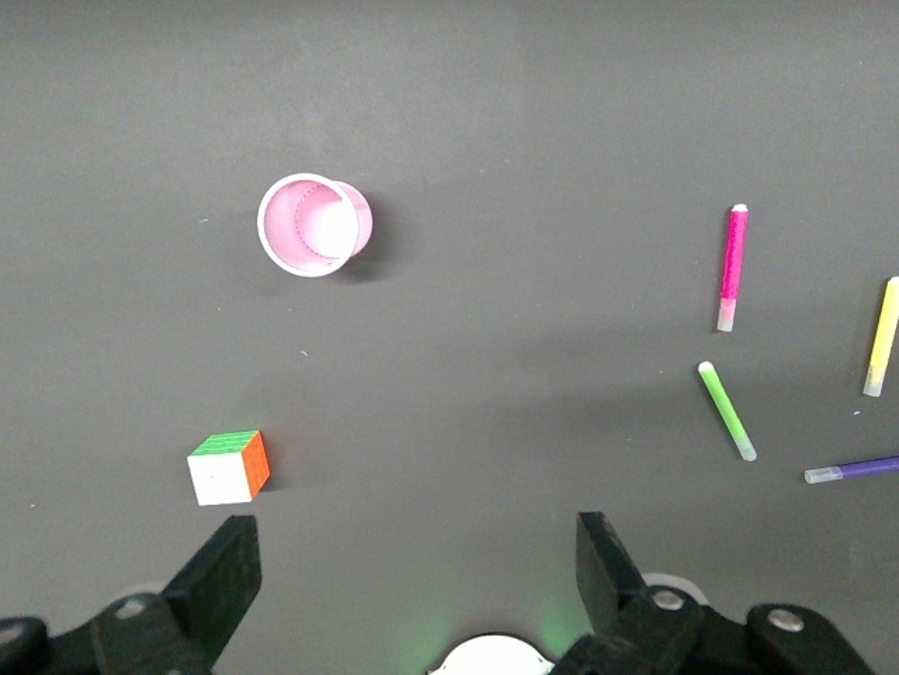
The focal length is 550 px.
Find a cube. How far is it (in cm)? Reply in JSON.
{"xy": [229, 467], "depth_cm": 59.3}
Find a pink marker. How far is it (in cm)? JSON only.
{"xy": [738, 214], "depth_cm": 55.5}
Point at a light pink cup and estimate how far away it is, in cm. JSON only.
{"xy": [313, 218], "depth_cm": 56.9}
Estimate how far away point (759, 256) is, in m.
0.573
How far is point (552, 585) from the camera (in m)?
0.684
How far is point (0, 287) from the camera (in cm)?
60.3
